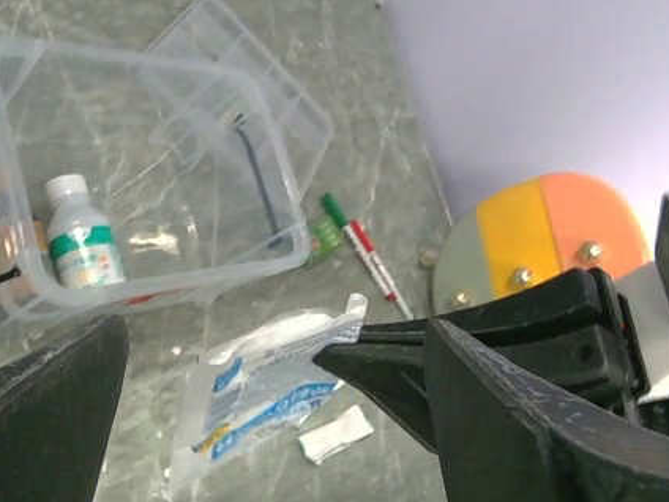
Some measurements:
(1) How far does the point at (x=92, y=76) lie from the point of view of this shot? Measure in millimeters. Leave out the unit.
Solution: 414
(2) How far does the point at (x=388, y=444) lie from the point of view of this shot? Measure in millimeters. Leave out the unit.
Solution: 636
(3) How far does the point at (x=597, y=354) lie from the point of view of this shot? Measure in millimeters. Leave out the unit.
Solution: 244
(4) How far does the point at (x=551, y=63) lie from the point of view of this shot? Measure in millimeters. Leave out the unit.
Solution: 827
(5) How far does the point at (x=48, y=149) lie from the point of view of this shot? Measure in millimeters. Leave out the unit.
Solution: 473
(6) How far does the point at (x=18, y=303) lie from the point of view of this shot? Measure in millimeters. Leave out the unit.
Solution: 356
